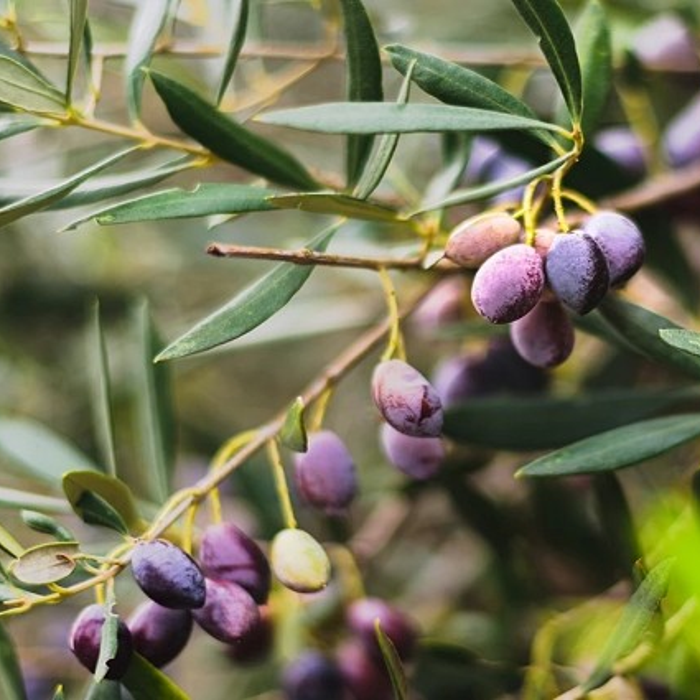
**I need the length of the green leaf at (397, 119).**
About 0.063 m.

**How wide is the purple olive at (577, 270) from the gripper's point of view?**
About 0.012 m.

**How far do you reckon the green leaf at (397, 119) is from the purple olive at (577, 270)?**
About 0.049 m.

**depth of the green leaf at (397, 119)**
About 0.372 m.

